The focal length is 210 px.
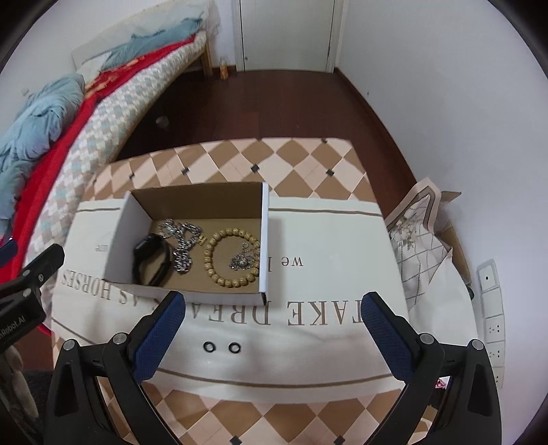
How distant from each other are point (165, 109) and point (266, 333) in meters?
1.69

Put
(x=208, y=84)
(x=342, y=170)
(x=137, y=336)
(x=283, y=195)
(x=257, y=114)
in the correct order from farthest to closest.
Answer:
(x=208, y=84), (x=257, y=114), (x=342, y=170), (x=283, y=195), (x=137, y=336)

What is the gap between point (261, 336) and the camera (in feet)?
0.70

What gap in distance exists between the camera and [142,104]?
57.2 centimetres

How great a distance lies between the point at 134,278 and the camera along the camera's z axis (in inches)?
8.87

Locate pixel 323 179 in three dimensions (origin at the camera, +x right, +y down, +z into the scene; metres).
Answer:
(0.080, -0.083, 0.317)

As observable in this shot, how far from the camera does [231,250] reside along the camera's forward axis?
26.1cm

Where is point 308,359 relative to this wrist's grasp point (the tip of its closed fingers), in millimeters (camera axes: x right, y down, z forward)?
(38, 104, 72)

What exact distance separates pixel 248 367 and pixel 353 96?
1823mm

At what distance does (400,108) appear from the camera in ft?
2.69

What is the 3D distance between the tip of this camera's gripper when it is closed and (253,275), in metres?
0.12

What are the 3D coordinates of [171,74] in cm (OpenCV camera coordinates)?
(-50.4, -79.3, 74.4)

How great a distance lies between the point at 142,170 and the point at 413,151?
1073 millimetres

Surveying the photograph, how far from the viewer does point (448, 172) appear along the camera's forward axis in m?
0.59

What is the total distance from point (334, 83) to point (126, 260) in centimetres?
198.9

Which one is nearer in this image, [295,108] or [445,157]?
[445,157]

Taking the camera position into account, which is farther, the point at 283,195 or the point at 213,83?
the point at 213,83

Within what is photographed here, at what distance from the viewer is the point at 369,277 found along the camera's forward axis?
24.6 cm

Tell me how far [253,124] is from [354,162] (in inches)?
37.38

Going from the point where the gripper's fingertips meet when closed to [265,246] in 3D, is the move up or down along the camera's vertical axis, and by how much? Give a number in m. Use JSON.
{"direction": "up", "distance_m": 0.025}

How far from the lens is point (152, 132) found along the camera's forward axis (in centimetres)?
111.3

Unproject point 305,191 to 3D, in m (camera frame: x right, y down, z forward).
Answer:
(0.049, -0.061, 0.306)

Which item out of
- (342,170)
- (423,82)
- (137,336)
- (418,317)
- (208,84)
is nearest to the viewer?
(137,336)

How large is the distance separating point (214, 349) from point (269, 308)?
0.08 metres

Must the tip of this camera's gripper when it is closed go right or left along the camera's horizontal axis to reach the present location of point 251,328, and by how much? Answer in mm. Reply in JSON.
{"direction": "left", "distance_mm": 25}

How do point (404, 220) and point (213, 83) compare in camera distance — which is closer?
point (404, 220)

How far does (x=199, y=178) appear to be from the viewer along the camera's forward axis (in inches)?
12.53
